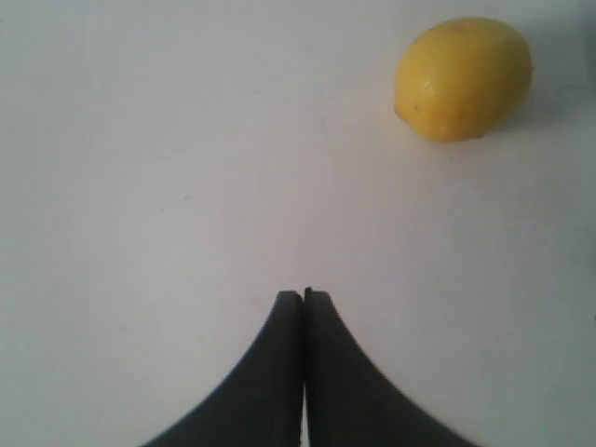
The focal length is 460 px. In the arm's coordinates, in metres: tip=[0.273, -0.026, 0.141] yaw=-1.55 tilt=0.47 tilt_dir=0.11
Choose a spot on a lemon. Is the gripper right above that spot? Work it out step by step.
Lemon: pixel (464, 74)
Where the gripper would land: (310, 287)
Offset right in the image: about 0.069 m
Offset up in the image: about 0.097 m
Image right, in the arm's axes = (cos(yaw), sin(yaw)) = (cos(-1.55), sin(-1.55)) = (0.021, -1.000)
Image up, in the arm's axes = (-sin(yaw), cos(yaw)) = (1.000, 0.021)
Move = offset right * image right + offset up * image up = 0.069 * (0.021, -1.000) + 0.097 * (1.000, 0.021) = (0.098, -0.067) m
Goal = tip + move = (0.273, -0.026) + (0.098, -0.067) = (0.371, -0.093) m
Distance to move = sqrt(0.098^2 + (-0.067)^2) = 0.119 m
Lined up (within 0.02 m)? 0.119 >= 0.02, so no
